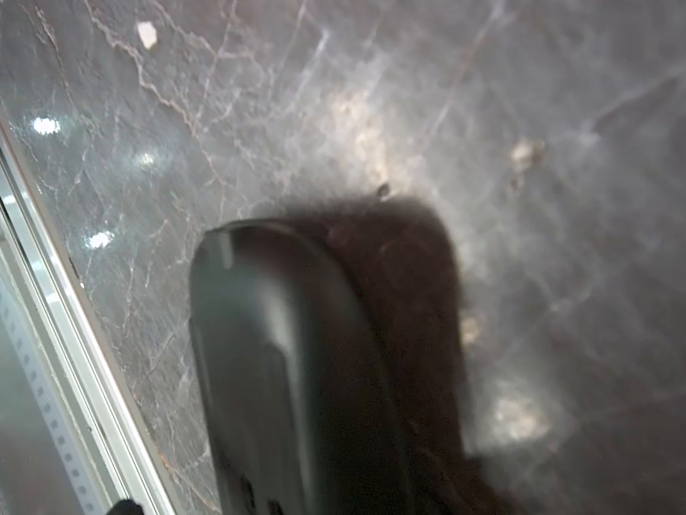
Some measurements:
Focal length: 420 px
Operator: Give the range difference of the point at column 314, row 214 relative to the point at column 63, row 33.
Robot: -4.1 cm
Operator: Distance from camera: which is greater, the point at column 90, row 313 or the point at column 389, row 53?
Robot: The point at column 90, row 313
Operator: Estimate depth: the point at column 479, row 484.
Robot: 8.8 cm
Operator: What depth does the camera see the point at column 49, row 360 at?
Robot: 21.5 cm
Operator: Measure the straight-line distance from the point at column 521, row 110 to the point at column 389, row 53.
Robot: 2.4 cm
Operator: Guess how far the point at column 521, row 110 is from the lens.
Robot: 7.1 cm
